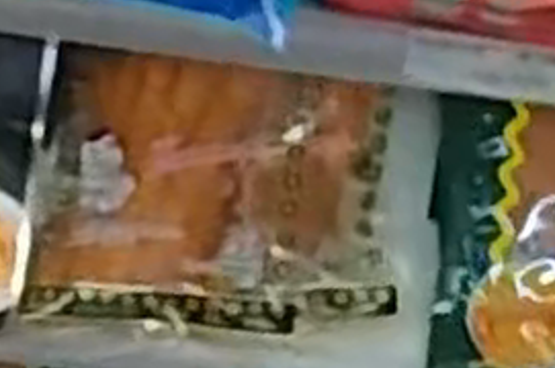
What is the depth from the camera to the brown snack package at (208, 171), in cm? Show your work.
Edge pixels: (31, 195), (383, 192)
Actual span across the line of sight ≈ 15.8 cm
Span in pixels = sqrt((383 - 31)^2 + (195 - 192)^2) = 352 px
Focal length ≈ 1560 px
Depth = focal length * actual span / span in pixels = 1560 * 15.8 / 352 = 70.0 cm
